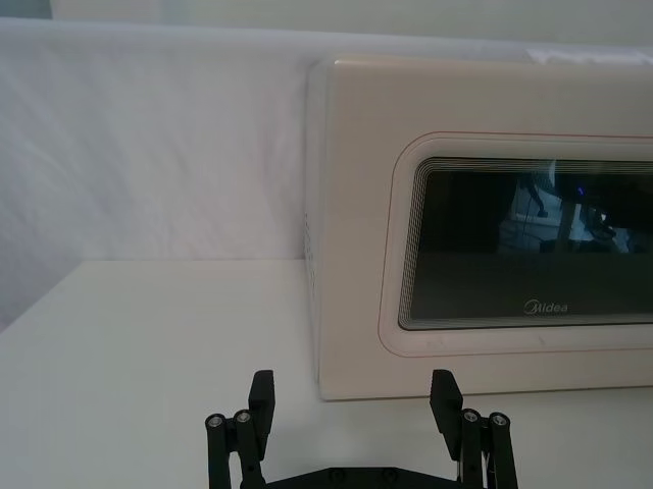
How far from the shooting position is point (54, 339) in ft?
1.204

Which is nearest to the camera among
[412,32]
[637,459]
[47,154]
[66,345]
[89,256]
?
[637,459]

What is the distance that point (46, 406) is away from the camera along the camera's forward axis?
0.297m

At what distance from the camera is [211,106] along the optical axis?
1.561 feet

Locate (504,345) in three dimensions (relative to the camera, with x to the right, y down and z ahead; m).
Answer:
(0.129, 0.075, 0.299)

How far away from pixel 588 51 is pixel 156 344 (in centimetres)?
61.6

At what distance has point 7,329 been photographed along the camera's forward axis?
37.7 centimetres

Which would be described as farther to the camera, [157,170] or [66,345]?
[157,170]

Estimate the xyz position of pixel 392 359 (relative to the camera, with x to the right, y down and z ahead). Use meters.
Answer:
(0.045, 0.083, 0.294)

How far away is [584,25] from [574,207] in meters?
0.515

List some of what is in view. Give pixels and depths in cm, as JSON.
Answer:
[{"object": "microwave door", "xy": [509, 245], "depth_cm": 27.4}]

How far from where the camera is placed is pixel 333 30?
554 millimetres

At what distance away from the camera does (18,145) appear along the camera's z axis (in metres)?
0.461

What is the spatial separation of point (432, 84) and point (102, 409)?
12.54 inches

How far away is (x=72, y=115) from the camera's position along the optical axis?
1.501 feet

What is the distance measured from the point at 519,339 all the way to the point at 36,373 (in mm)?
384

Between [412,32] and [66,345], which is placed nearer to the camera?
[66,345]

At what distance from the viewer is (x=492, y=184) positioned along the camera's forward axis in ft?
0.833
